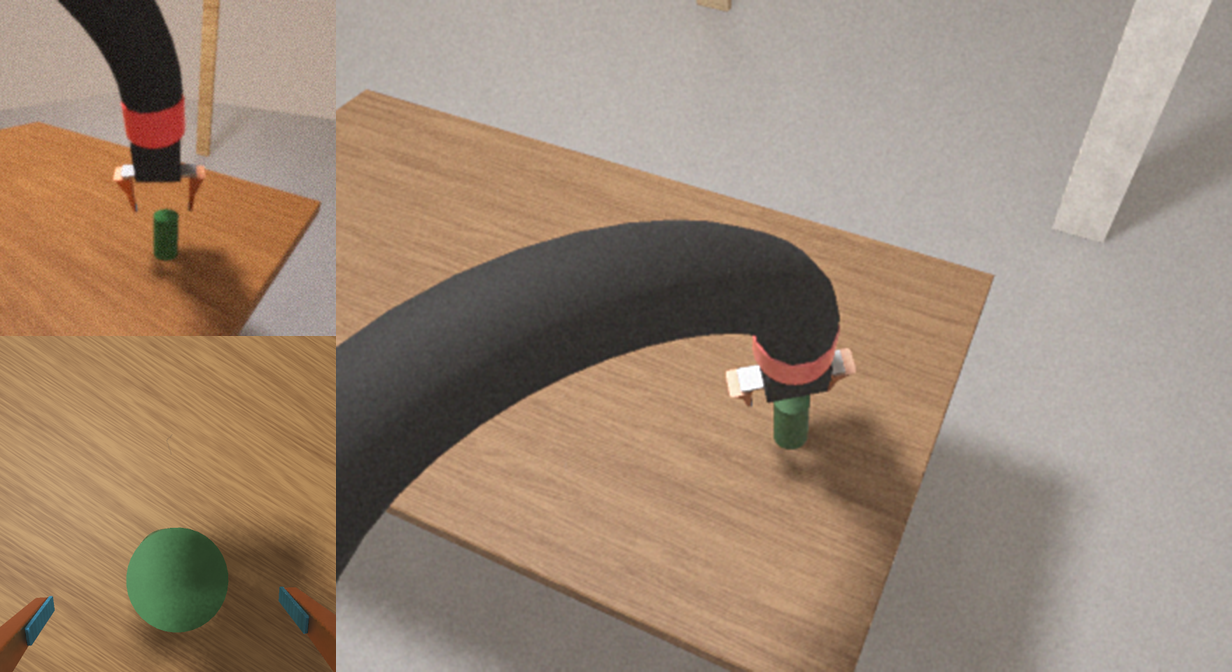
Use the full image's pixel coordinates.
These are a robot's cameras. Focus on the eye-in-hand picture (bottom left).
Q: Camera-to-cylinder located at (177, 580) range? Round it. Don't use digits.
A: four inches
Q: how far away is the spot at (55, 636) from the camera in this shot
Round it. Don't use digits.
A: seven inches
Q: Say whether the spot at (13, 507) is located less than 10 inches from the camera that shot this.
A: yes
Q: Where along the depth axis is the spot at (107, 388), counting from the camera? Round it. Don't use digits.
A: seven inches
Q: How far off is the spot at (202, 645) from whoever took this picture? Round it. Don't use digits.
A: seven inches
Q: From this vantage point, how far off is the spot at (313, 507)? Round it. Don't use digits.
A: seven inches
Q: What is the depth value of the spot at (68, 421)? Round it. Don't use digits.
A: seven inches
